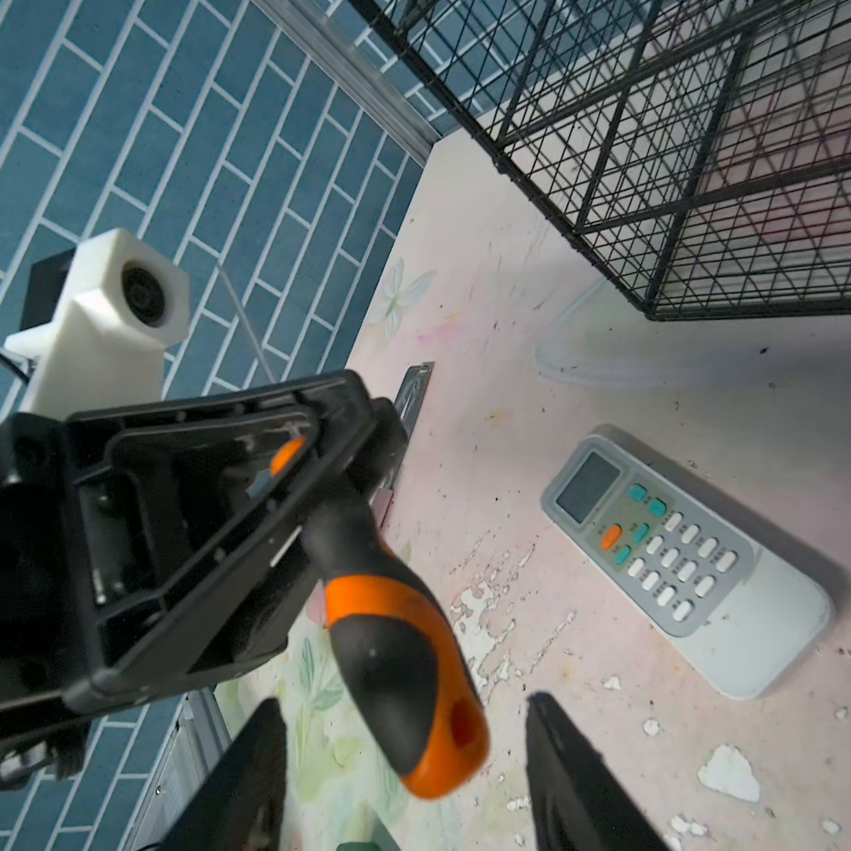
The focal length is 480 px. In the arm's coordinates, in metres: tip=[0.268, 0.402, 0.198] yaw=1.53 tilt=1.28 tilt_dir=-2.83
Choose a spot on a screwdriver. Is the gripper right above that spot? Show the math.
Screwdriver: at (390, 647)
Where the gripper would land: (741, 772)
Error right in the picture: about 0.013 m (measured in the arm's xy plane; from this camera angle, the point appears left of the landing spot)
Error up in the picture: about 0.008 m
Picture right, in the arm's axes = (cos(yaw), sin(yaw)) = (cos(1.53), sin(1.53)) = (0.041, 0.999)
Picture up, in the arm's axes = (-sin(yaw), cos(yaw)) = (-0.999, 0.041)
Move = error right * picture right + error up * picture up = 0.013 * (0.041, 0.999) + 0.008 * (-0.999, 0.041) = (-0.007, 0.013) m
New position = tip + move = (0.268, 0.402) + (-0.007, 0.013) = (0.261, 0.415) m
Distance to move = sqrt((-0.007)^2 + 0.013^2) = 0.015 m
Lined up (within 0.02 m)? 0.015 < 0.02, so yes
